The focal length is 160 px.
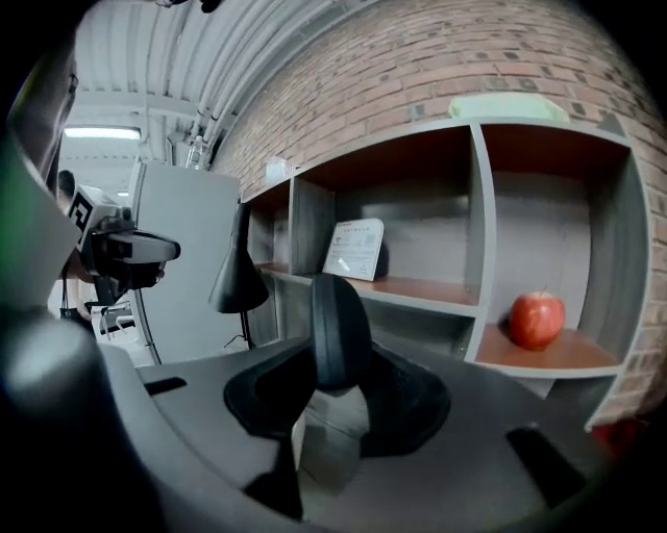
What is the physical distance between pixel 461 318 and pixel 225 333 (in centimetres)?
102.7

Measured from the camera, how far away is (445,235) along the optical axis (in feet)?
0.817

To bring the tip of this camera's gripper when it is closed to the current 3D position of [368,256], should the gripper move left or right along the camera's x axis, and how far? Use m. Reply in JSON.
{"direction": "right", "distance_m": 0.056}

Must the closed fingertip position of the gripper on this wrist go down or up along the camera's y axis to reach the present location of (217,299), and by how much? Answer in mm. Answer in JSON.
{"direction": "down", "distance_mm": 24}

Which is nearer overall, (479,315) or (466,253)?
(479,315)

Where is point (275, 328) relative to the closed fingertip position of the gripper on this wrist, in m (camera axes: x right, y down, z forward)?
(-0.267, 0.229, 0.506)

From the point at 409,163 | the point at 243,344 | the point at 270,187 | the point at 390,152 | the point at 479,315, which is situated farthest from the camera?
the point at 243,344

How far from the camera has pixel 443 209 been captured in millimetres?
247

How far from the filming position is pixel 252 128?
2.738 ft

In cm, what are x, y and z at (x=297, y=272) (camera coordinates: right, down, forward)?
(-8.7, 2.0, 31.7)

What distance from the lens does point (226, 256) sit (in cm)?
33.4

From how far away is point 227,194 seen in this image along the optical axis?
26.93 inches

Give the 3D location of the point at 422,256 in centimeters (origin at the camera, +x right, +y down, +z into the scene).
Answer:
(15.7, -1.1, 27.8)

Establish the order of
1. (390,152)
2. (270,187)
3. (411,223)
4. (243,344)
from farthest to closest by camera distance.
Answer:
(243,344) > (270,187) > (411,223) > (390,152)

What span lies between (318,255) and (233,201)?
2.305 ft

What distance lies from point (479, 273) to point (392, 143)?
0.194 m

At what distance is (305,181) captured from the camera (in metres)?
0.311

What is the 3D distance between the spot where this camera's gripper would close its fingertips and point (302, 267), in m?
0.235

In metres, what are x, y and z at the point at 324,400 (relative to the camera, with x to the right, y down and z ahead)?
(-0.042, 0.378, 0.347)

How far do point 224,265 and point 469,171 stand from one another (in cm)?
50.2

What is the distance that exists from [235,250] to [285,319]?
14.08 inches

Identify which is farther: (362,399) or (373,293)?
(362,399)

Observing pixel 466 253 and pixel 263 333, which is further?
pixel 263 333

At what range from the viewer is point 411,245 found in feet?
0.951

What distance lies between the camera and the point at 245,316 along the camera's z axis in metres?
0.429

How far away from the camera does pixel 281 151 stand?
57.6 cm

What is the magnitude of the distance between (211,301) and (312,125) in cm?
63.1
